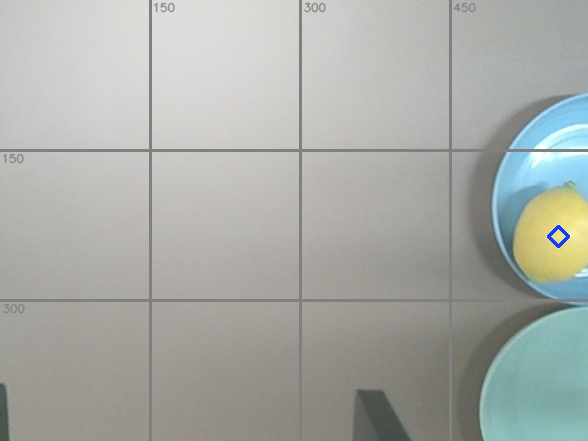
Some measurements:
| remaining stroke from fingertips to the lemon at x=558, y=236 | 0.336 m |
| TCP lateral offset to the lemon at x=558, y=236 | 0.299 m right |
